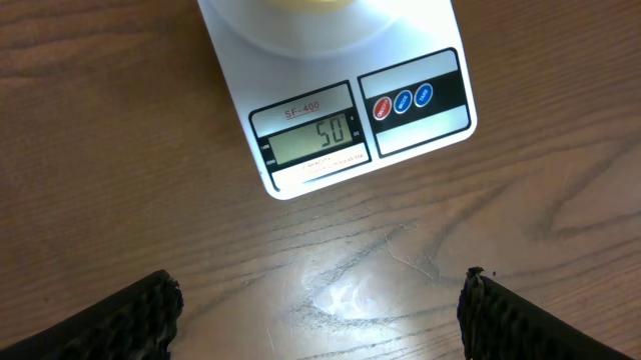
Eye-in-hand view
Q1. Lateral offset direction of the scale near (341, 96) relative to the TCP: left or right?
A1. My answer: right.

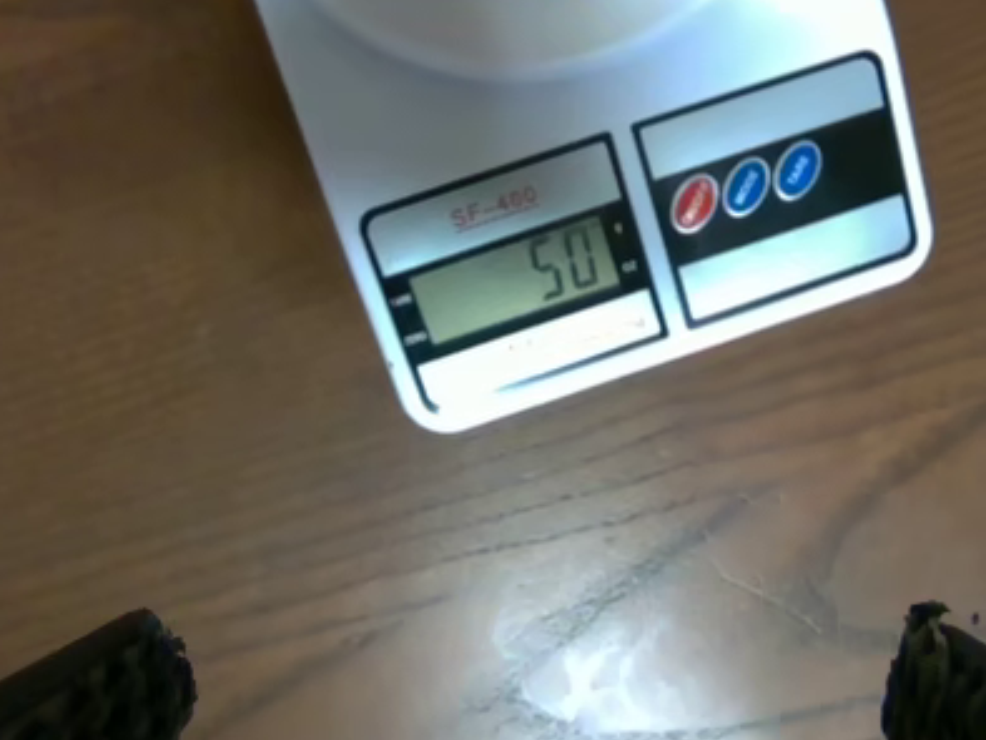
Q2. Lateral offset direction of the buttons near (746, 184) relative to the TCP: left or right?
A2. My answer: right.

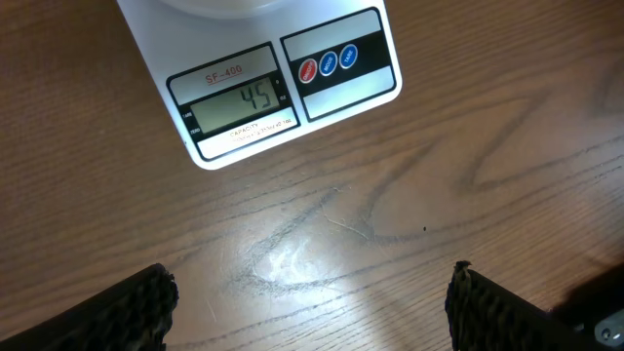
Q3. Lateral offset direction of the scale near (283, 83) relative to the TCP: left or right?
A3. My answer: left.

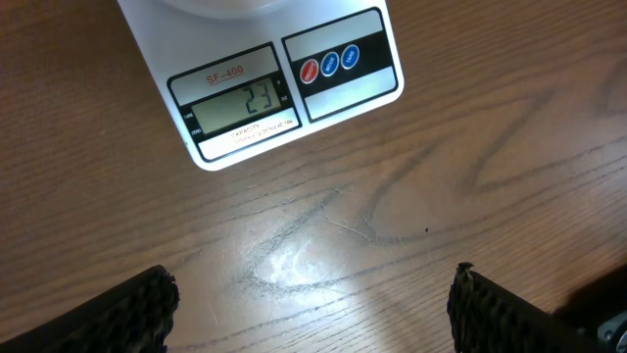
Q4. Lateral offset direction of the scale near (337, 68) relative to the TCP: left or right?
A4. My answer: right.

